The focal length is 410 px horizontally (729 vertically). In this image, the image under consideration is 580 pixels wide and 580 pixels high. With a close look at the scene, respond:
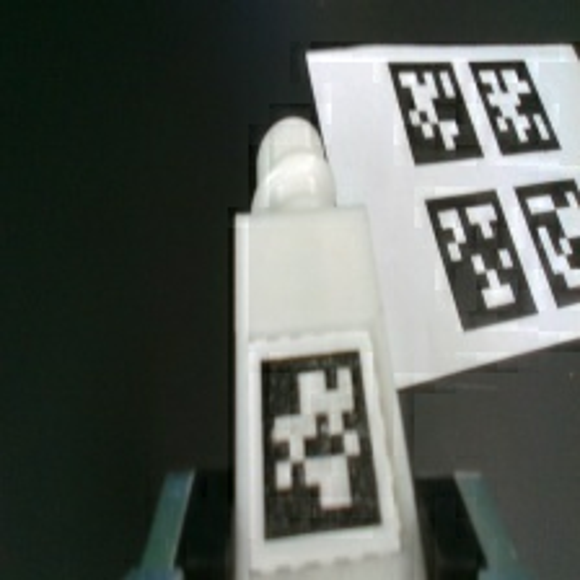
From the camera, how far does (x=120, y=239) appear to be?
0.190 meters

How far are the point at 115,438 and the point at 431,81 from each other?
0.725 ft

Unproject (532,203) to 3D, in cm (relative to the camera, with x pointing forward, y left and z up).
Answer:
(24.9, -14.4, 2.8)

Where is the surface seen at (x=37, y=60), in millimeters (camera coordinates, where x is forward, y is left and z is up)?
(215, 135, 66)

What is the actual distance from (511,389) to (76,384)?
19.9 cm

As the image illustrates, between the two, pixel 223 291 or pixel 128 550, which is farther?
pixel 223 291

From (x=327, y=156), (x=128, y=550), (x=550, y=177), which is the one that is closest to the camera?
(x=128, y=550)

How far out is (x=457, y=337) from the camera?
0.206m

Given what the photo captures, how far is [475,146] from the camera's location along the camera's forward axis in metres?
0.255

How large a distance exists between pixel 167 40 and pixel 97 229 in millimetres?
83

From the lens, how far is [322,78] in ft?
0.823

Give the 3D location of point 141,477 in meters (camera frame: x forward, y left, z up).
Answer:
(0.158, 0.059, -0.042)

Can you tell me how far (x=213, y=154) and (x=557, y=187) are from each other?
212mm

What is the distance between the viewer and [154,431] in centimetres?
16.5

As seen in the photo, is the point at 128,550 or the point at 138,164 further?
the point at 138,164

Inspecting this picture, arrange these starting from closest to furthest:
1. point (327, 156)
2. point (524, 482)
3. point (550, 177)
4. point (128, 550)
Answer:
point (128, 550), point (524, 482), point (327, 156), point (550, 177)

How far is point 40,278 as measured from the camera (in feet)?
0.580

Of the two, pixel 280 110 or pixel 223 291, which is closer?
pixel 223 291

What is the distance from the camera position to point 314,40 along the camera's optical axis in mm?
261

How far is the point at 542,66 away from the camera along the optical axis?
0.297m

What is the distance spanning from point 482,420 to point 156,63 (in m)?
0.201

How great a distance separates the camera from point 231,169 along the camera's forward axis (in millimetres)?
215

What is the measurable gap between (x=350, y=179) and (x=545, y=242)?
11.7cm
